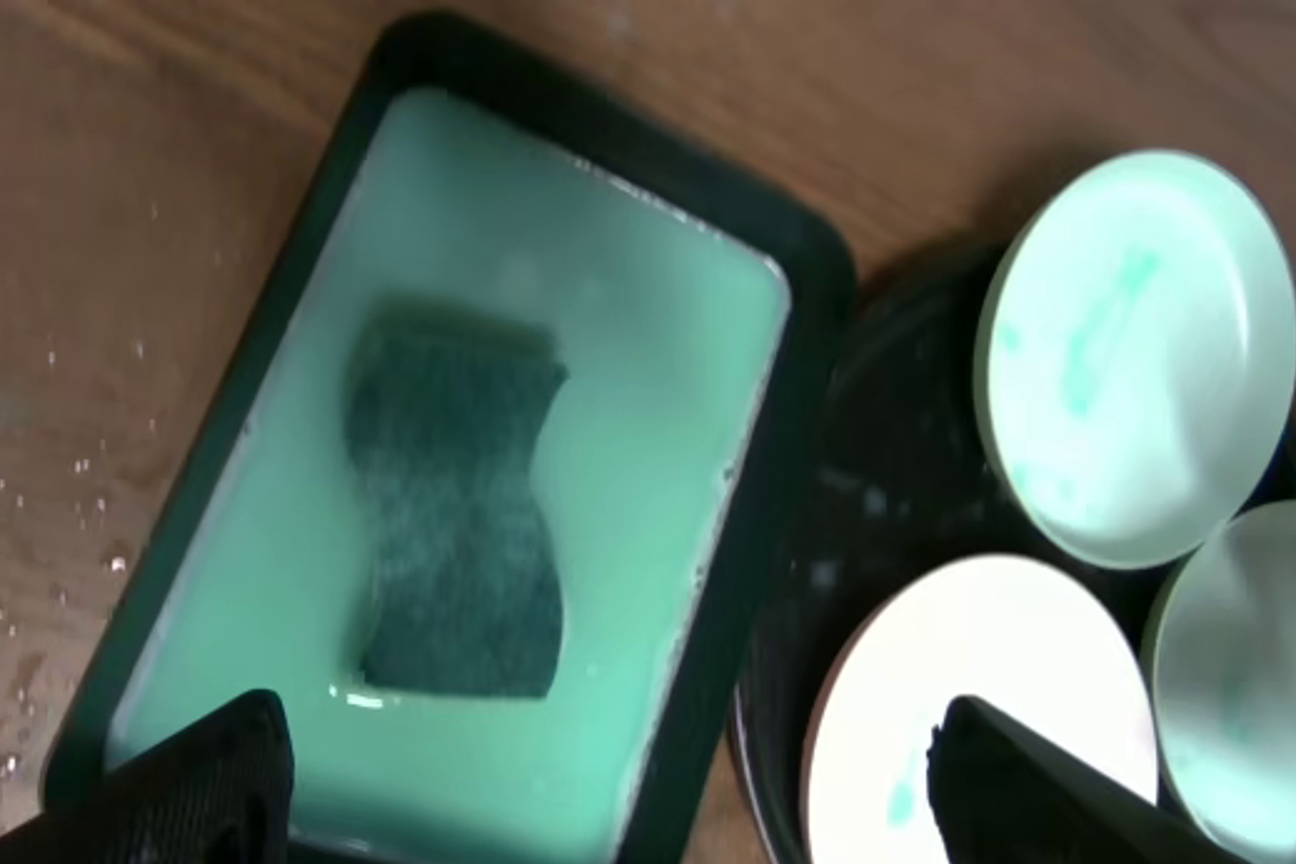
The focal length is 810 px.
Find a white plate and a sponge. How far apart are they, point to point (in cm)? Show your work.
White plate: at (1142, 323), depth ≈ 38.1 cm
Sponge: at (453, 388), depth ≈ 26.0 cm
Offset across the image ≈ 30.5 cm
Depth offset = 38.1 - 26.0 = 12.1 cm
Distance = sqrt(offset across the image^2 + depth offset^2) = sqrt(30.5^2 + 12.1^2) = 32.8 cm
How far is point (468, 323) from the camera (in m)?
0.286
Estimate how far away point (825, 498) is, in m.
0.334
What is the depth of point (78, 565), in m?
0.245
